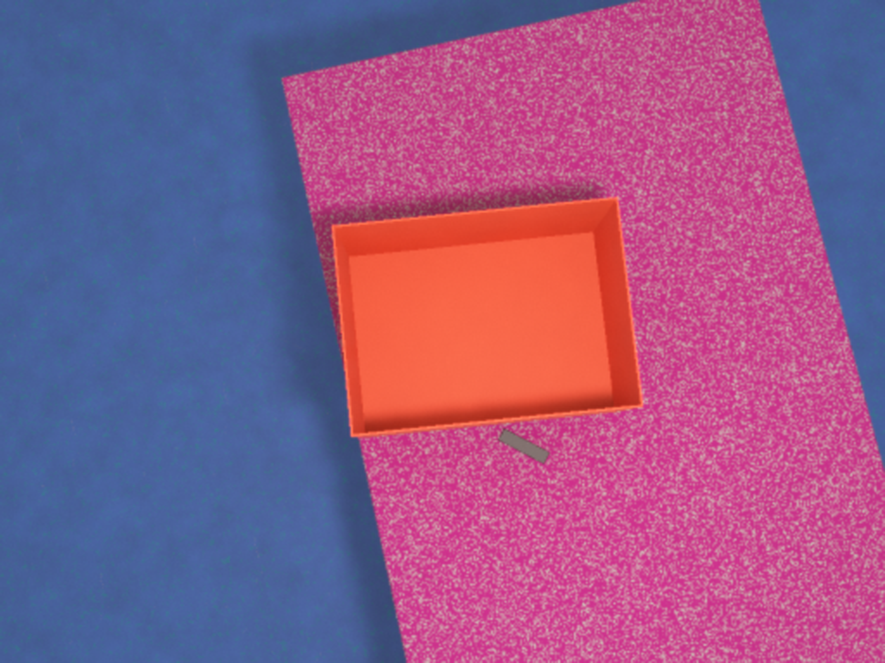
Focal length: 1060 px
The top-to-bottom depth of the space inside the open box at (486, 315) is 16.5 centimeters.
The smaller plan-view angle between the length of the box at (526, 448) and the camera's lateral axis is 28°.
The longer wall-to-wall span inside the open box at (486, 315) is 28.3 centimeters.
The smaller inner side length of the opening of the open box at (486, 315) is 20.6 centimeters.
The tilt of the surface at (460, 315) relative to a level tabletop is 0°.
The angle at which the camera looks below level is 84°.
